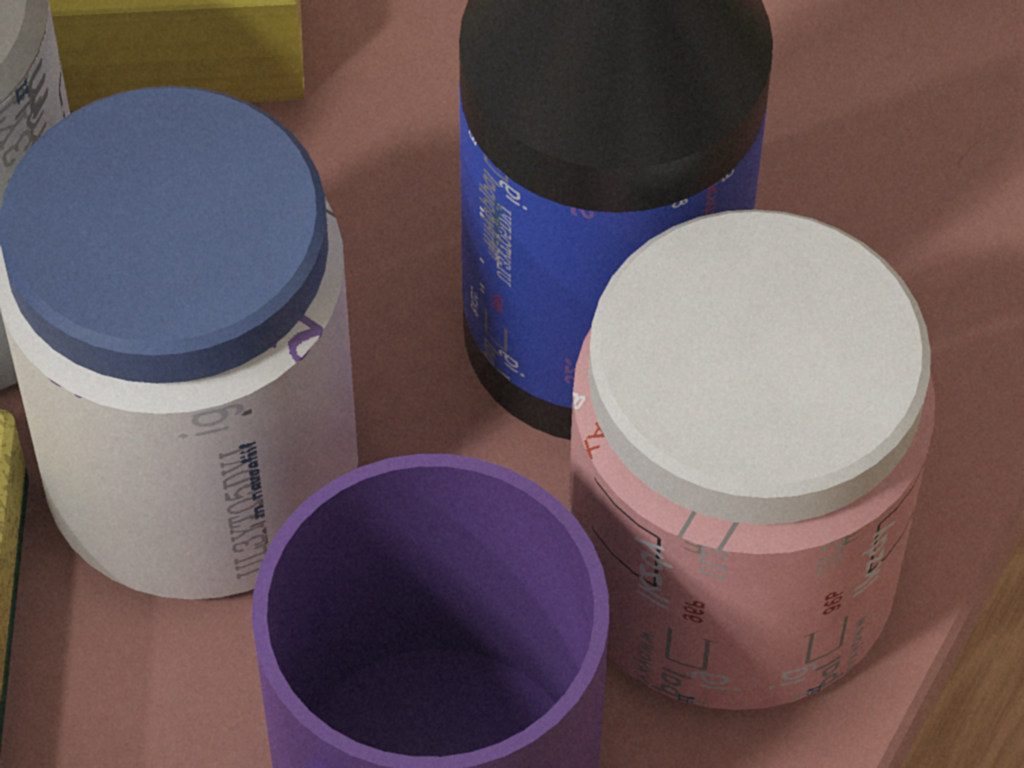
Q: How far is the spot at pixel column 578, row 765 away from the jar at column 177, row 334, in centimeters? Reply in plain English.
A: Around 12.1 cm.
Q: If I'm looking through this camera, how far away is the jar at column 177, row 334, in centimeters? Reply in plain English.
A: Around 64.3 cm.
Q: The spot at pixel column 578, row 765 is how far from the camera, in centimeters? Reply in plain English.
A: Its depth is about 65.3 cm.
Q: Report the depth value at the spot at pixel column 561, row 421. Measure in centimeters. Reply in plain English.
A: It's about 75.0 cm away.
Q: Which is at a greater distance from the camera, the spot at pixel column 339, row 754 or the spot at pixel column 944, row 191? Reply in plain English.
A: The spot at pixel column 944, row 191 sits farther back.
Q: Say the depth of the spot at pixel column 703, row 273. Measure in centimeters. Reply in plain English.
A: 66.2 cm.
